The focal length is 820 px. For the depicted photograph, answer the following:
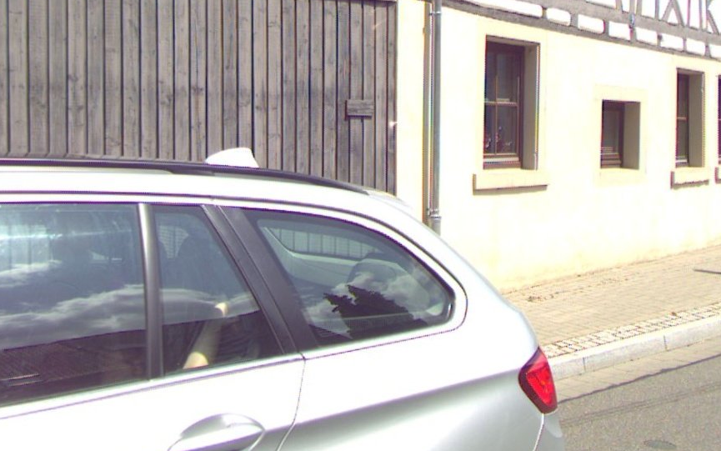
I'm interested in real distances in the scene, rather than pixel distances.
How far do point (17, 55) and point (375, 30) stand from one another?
2.92 metres

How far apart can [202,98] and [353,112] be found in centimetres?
136

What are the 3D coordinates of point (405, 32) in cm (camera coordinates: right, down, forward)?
(36, -155, 682)

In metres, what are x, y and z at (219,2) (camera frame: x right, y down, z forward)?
(-1.01, -1.54, 5.72)

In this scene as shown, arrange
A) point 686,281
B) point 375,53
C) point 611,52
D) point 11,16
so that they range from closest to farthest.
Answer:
point 11,16, point 375,53, point 686,281, point 611,52

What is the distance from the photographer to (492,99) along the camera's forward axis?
832 centimetres

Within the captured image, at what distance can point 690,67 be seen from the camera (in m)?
11.6

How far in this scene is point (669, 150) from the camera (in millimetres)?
11469

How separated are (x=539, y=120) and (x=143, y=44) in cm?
448

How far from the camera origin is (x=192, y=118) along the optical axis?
5.68 metres

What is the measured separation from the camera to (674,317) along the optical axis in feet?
24.1

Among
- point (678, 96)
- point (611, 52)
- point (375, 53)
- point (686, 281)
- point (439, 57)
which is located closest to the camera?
point (375, 53)

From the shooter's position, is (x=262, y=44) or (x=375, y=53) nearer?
(x=262, y=44)

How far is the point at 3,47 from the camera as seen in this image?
4.85 metres

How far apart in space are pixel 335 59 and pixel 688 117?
6.96 m

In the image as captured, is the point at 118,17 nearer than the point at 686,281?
Yes

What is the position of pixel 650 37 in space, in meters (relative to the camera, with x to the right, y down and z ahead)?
(3.60, -2.29, 10.71)

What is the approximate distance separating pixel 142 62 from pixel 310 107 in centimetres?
142

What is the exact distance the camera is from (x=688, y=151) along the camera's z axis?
11710mm

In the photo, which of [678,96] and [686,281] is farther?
[678,96]

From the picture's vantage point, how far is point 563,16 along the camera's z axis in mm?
9021

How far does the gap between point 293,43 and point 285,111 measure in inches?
19.5

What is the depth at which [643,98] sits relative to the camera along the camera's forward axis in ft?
33.1
